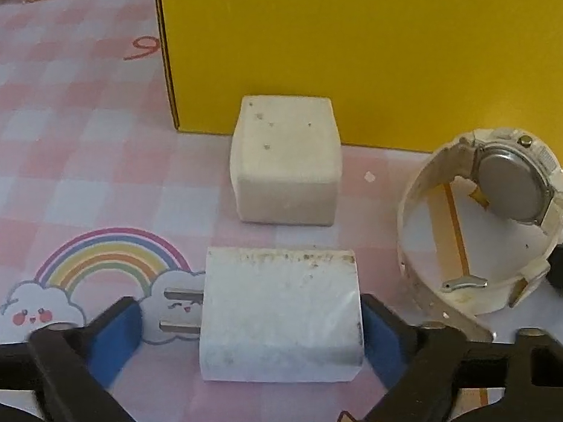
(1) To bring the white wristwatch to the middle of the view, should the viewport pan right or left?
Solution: right
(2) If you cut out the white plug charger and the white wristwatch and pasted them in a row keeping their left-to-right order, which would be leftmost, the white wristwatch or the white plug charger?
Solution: the white plug charger
